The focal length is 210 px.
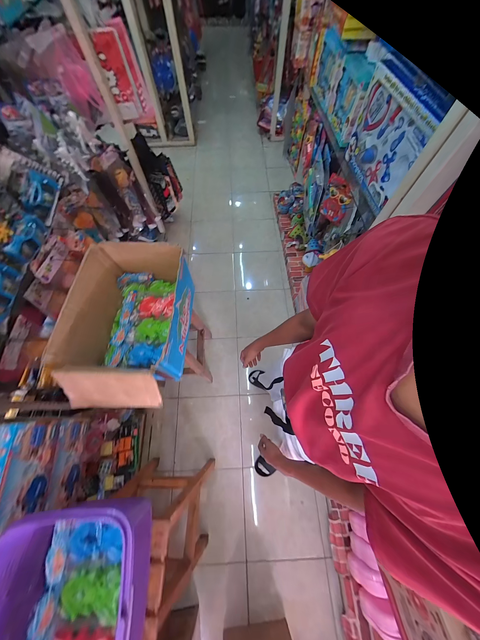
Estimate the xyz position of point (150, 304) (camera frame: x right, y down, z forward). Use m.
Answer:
(-0.331, -0.057, 0.782)

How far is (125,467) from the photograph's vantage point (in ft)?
3.499

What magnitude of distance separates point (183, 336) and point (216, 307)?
80.3cm

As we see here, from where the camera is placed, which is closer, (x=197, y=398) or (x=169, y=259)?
(x=169, y=259)

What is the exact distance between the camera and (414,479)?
0.632 ft

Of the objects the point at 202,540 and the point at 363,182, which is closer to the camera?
the point at 363,182

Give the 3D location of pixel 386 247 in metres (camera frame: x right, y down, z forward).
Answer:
(0.155, -0.077, 0.225)

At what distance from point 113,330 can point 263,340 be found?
0.553m

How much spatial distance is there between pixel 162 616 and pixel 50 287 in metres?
1.137

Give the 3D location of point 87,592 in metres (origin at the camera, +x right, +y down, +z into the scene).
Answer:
(-0.358, 0.640, 0.500)

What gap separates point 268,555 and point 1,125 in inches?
79.36

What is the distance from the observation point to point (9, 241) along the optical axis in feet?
1.932

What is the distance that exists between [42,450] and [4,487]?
0.100m

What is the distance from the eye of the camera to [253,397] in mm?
1381

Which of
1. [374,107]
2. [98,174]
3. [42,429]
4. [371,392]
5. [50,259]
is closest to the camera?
[371,392]

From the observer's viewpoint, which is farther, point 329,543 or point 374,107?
point 329,543

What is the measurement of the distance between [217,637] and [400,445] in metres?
1.599

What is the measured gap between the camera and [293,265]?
5.502 feet

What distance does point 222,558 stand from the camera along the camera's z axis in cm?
104.9

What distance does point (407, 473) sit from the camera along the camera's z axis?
0.647ft

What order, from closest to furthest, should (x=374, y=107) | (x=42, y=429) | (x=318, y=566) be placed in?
(x=42, y=429), (x=374, y=107), (x=318, y=566)

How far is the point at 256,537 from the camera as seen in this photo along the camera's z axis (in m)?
1.097

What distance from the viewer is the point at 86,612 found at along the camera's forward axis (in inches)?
19.07
